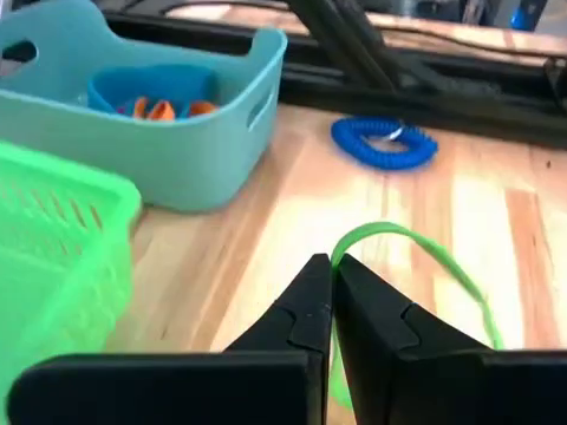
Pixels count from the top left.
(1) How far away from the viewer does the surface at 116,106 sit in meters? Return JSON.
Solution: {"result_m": 0.225}
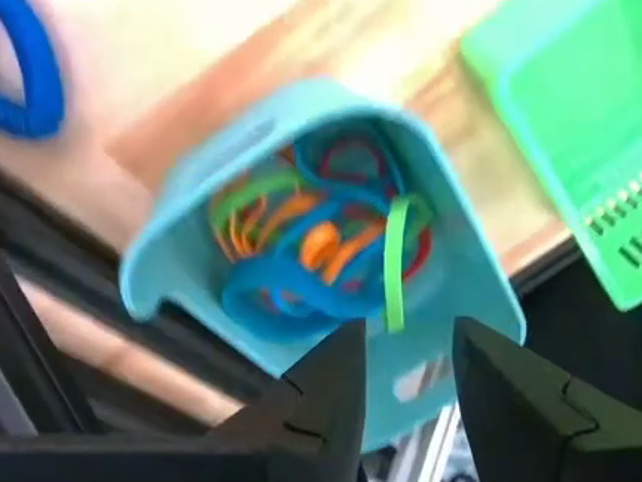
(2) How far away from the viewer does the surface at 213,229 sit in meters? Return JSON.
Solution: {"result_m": 0.200}
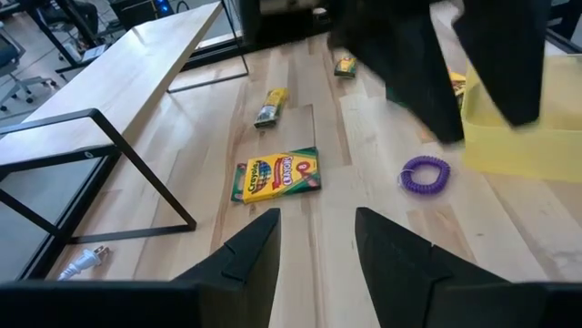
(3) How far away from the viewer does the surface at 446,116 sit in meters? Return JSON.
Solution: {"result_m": 0.121}
